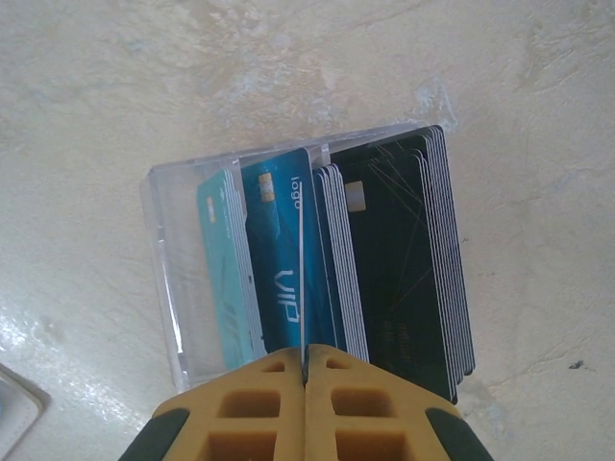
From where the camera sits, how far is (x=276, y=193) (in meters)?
0.143

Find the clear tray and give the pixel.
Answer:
(168, 250)

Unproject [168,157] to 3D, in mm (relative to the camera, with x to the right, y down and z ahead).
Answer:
(-68, -35, 187)

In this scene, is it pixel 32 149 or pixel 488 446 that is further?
pixel 488 446

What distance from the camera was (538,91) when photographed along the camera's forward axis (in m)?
0.204

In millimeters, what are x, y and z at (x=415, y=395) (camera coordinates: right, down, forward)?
(20, 30, 68)

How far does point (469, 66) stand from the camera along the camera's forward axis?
200 millimetres

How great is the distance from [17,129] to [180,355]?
13.5 centimetres

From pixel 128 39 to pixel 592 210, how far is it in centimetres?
26.1

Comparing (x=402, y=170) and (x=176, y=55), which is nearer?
(x=402, y=170)

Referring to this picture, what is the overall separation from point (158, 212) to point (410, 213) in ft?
0.406

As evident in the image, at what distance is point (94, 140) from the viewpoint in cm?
18.4

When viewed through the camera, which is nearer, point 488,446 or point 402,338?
point 402,338

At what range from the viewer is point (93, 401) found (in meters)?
0.187

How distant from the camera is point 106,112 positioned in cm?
18.4

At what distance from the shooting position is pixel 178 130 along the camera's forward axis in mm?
187

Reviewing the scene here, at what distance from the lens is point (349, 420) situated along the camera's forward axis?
60 mm

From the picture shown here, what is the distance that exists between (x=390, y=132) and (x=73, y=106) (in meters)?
0.158
